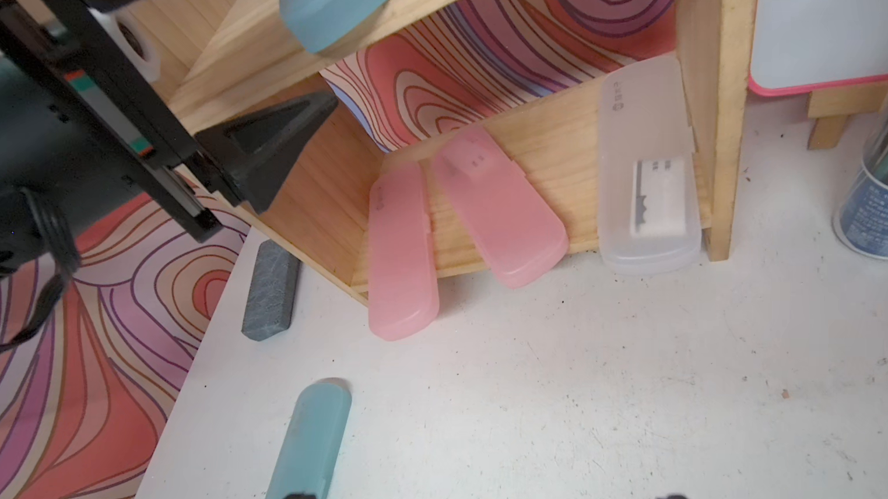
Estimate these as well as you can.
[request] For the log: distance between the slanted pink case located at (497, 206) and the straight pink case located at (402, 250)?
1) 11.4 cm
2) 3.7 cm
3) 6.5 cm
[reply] 1
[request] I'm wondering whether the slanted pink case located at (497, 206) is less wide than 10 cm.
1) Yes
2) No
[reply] 1
